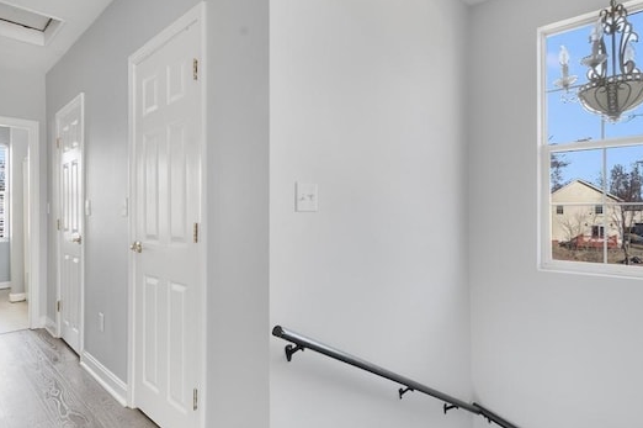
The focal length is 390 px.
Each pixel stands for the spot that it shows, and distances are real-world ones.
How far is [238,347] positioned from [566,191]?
2233 mm

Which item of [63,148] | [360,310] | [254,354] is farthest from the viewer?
[63,148]

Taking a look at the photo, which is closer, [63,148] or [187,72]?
[187,72]

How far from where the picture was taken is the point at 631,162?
7.84 feet

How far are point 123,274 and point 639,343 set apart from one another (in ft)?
10.2

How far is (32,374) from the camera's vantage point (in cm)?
299

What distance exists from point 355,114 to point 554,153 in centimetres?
150

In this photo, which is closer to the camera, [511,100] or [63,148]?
[511,100]

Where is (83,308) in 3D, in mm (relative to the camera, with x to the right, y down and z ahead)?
(-1993, 792, 3203)

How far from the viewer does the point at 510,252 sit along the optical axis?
270 centimetres

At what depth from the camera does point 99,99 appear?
9.74 feet

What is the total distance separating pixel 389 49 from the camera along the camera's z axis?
85.6 inches

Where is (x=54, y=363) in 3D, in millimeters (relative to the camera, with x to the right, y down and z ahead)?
(-2238, 1248, 3208)

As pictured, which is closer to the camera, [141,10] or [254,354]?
[254,354]

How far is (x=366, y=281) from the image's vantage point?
2.02m

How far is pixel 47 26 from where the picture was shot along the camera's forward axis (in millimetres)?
3353

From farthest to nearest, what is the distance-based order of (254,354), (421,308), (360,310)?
(421,308) > (360,310) > (254,354)

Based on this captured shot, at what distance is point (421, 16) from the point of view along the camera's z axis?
242cm

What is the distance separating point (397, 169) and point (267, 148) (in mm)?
918

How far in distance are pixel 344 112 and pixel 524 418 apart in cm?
232

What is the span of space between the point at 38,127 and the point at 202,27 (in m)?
3.36

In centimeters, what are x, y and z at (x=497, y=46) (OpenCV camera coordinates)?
(119, -115, 275)

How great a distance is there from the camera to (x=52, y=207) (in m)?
4.06
